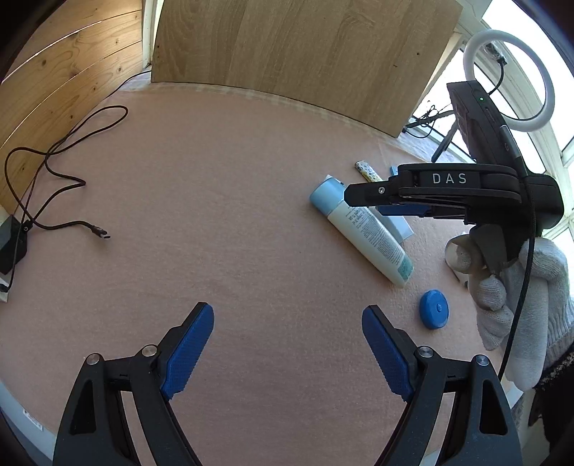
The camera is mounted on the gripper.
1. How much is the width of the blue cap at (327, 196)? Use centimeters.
Best guess: 2.8 centimetres.
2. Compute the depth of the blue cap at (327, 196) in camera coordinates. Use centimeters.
Looks like 22.1 centimetres.
